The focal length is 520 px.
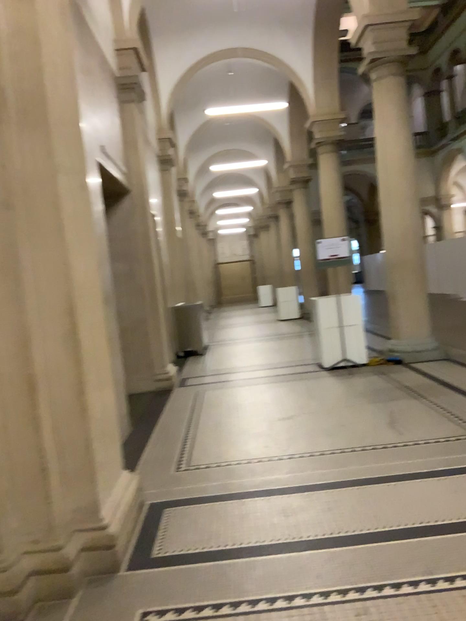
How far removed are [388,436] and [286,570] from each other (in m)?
1.96

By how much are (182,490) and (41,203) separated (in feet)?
6.76

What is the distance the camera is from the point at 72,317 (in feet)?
8.77

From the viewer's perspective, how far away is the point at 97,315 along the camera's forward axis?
10.00 ft

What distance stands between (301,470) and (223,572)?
128 cm

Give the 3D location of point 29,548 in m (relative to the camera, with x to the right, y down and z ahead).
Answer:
(-0.96, 1.12, 2.44)

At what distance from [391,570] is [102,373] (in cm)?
182

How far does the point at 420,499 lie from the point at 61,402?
2084 mm

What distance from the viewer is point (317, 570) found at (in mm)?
2428

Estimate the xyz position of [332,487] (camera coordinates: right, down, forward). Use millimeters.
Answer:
(627, 1139, 3312)

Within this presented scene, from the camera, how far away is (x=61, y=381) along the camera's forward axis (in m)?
2.64

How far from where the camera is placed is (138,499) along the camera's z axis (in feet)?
11.3

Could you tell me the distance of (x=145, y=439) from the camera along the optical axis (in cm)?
477

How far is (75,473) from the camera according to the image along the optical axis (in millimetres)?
2709

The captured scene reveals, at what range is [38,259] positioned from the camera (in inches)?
102

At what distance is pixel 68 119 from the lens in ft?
9.50

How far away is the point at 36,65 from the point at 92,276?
1.12 metres

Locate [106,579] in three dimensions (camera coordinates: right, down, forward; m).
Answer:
(-0.63, 1.33, 2.56)
